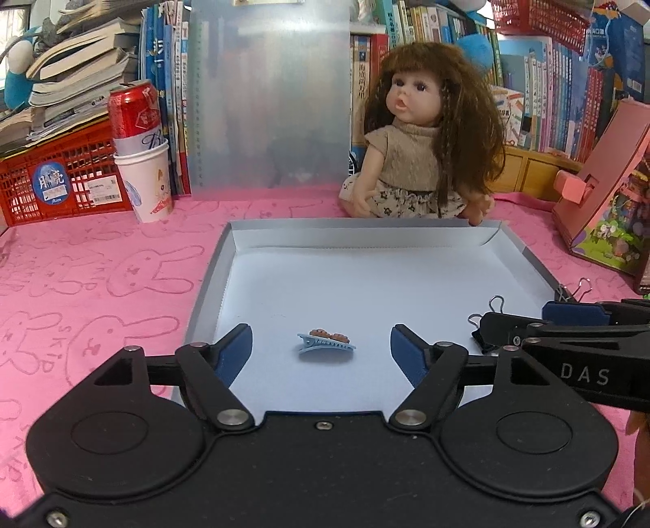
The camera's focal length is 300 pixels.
1. At what distance from the camera does the surface at 468,231 appear (cm)? No need to be exact. Just the number.
31
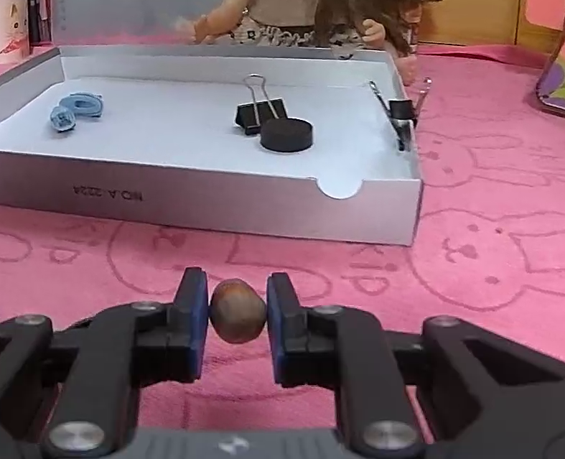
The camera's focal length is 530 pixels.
2. At what distance from the camera does the surface at 204,254 appear (cm)? No need to be exact. Just the number.
24
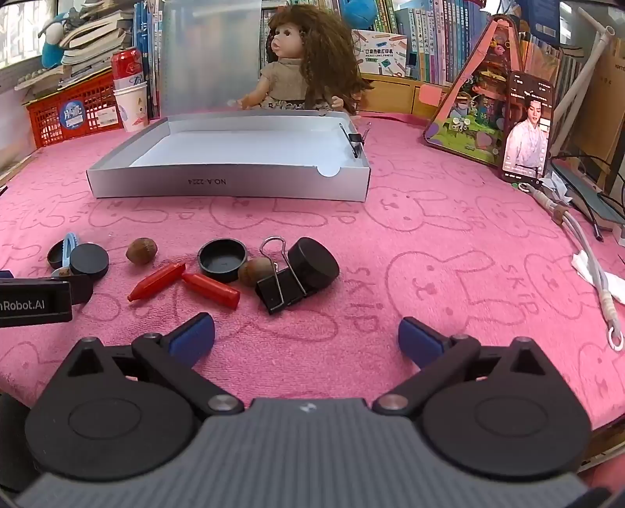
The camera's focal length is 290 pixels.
3. At what distance from the camera does the surface at 478,290 appear (cm)? No need to be exact. Just the number.
18
